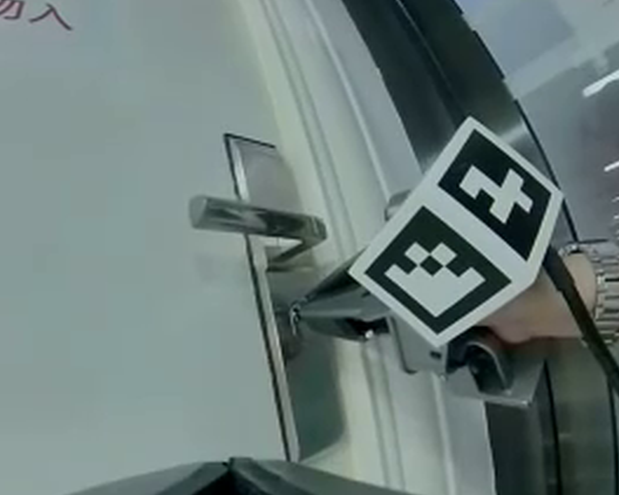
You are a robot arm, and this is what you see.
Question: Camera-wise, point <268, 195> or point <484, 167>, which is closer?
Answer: point <484, 167>

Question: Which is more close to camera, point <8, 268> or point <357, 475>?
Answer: point <8, 268>

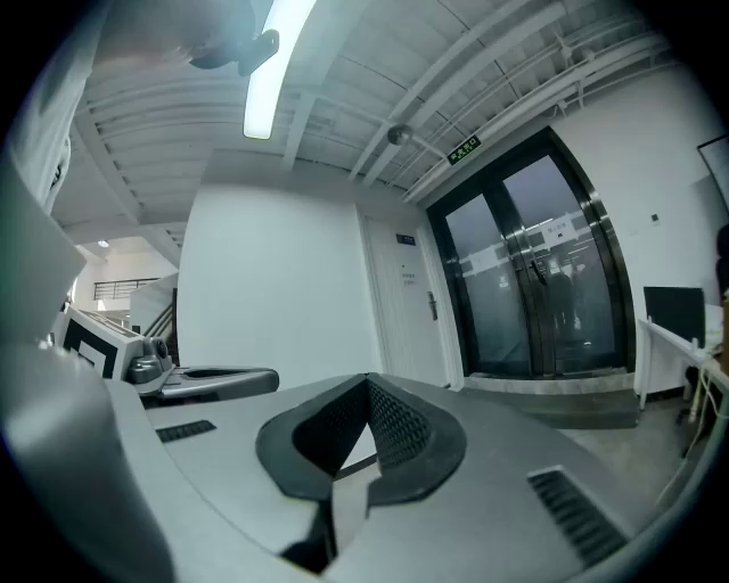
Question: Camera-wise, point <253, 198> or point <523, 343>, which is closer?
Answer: point <253, 198>

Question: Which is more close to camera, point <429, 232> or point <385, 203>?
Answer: point <385, 203>

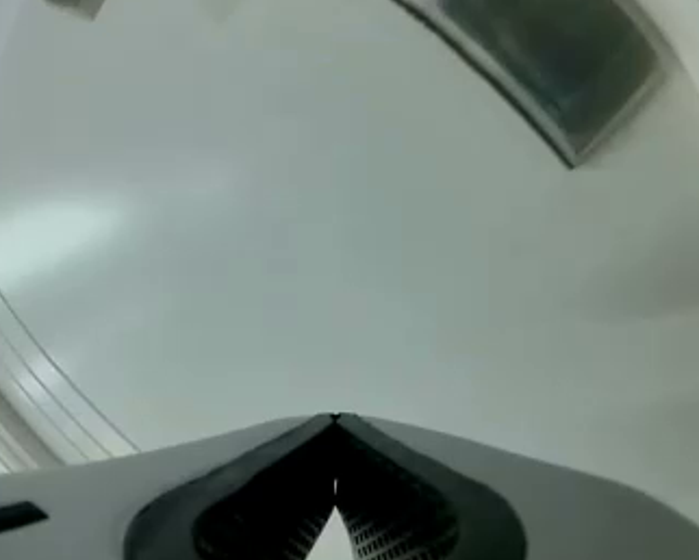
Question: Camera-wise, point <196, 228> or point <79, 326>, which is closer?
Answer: point <196, 228>

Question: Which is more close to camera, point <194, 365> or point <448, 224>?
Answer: point <448, 224>

